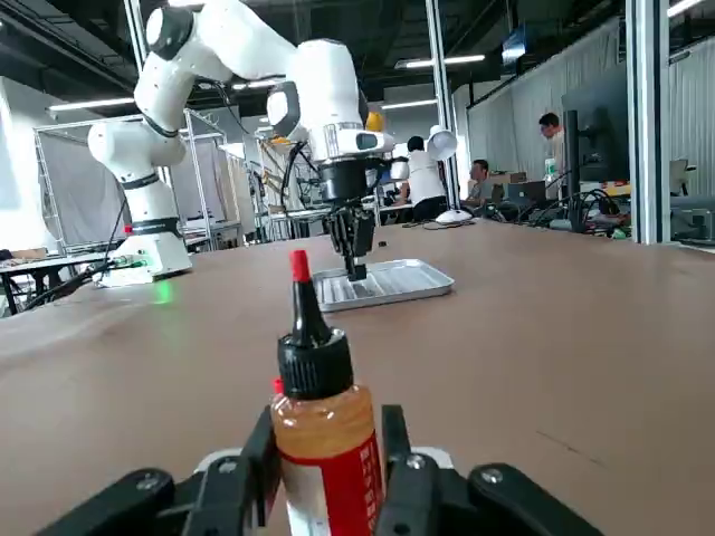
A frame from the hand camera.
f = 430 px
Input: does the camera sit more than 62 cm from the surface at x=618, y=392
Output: No.
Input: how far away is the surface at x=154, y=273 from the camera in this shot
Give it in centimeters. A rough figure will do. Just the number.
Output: 109
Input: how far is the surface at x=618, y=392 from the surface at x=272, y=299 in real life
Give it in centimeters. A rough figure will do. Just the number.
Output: 51
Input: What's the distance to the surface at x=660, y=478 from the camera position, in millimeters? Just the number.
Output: 195
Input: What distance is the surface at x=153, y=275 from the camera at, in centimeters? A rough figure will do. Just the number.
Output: 109
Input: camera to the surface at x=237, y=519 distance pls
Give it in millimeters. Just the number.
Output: 86
